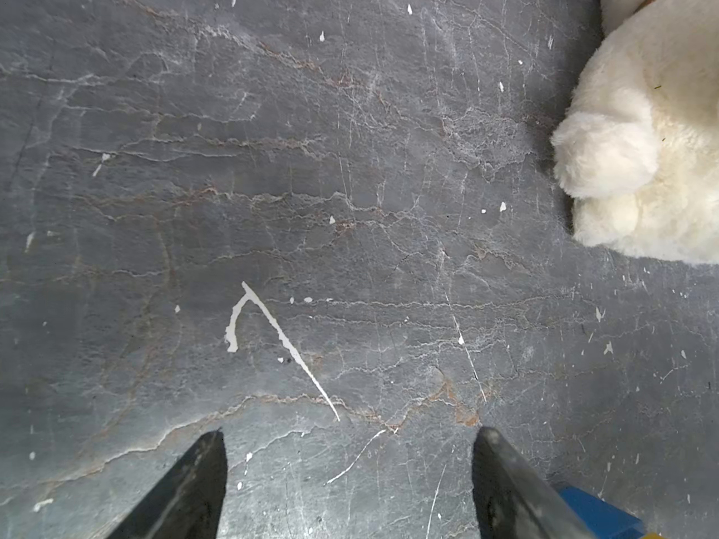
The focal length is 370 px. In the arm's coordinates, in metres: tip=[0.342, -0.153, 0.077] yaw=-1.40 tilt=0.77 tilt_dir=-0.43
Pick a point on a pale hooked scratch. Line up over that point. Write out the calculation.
Pale hooked scratch: pixel (251, 295)
Where the gripper would land: (272, 398)
Error right in the image ≈ -0.009 m
Error up in the image ≈ 0.039 m
Image right, in the arm's axes = (cos(yaw), sin(yaw)) = (cos(-1.40), sin(-1.40)) = (0.170, -0.985)
Image up, in the arm's axes = (-sin(yaw), cos(yaw)) = (0.985, 0.170)
Move = error right × image right + error up × image up = -0.009 × (0.170, -0.985) + 0.039 × (0.985, 0.170) = (0.037, 0.015) m
New position = tip + move = (0.342, -0.153) + (0.037, 0.015) = (0.379, -0.138) m
Length of the move = √(0.037² + 0.015²) = 0.040 m
Lined up before the move (within 0.02 m)? 0.040 ≥ 0.02, so no
